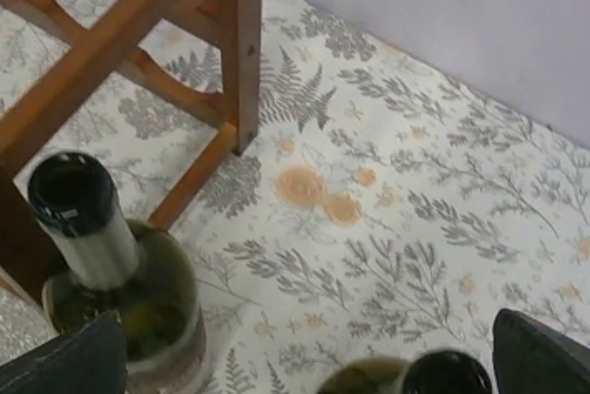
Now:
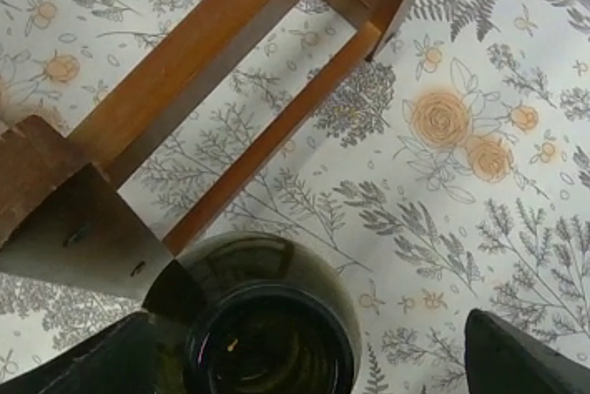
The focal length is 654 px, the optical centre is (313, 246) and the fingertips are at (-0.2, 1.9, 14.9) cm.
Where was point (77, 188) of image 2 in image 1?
out of view
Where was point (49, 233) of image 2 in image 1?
out of view
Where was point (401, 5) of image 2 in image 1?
[241, 105]
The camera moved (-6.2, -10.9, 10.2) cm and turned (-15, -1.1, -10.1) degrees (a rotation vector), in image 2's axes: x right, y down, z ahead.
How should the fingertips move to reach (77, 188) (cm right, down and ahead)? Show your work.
In image 1: out of view, so can't triangulate
Estimated depth ≈ 13.5 cm
Right of the camera = (x - centre x) · depth / focal length = (77 - 313) · 13.5 / 654 = -4.9 cm
Down from the camera = (y - centre y) · depth / focal length = (188 - 246) · 13.5 / 654 = -1.2 cm
Offset = (right, down, depth) - fingertips = (-4.9, -1.2, 13.5) - (-0.2, 1.9, 14.9) = (-4.7, -3.1, -1.4) cm
Between the fingers? no
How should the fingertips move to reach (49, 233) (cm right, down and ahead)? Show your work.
In image 1: out of view, so can't triangulate
Estimated depth ≈ 14.0 cm
Right of the camera = (x - centre x) · depth / focal length = (49 - 313) · 14.0 / 654 = -5.7 cm
Down from the camera = (y - centre y) · depth / focal length = (233 - 246) · 14.0 / 654 = -0.3 cm
Offset = (right, down, depth) - fingertips = (-5.7, -0.3, 14.0) - (-0.2, 1.9, 14.9) = (-5.5, -2.2, -0.9) cm
Between the fingers? no
